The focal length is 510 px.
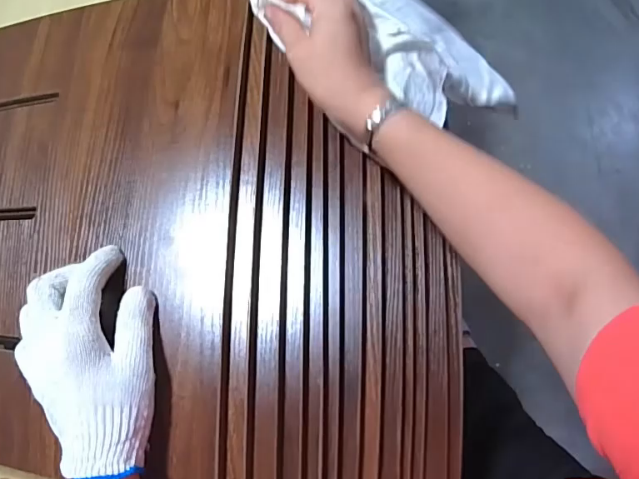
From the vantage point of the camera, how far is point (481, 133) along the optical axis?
140.8 centimetres

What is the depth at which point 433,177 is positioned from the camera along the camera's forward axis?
344 mm

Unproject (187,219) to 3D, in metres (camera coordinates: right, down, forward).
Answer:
(-0.092, -0.014, 0.352)

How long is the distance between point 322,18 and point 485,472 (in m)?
0.595

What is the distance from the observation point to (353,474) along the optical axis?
367 millimetres

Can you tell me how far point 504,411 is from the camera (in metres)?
0.774

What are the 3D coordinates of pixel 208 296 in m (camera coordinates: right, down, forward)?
(-0.075, 0.039, 0.339)

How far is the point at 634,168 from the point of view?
1.342 metres

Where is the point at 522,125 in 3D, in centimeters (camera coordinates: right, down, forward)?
(59.9, -33.4, 140.7)

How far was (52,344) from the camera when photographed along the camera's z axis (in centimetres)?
28.7

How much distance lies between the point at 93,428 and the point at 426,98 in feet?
1.229

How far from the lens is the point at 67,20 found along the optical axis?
41.2 cm

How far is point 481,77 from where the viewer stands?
1.776 ft

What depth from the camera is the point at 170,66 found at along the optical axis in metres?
0.385
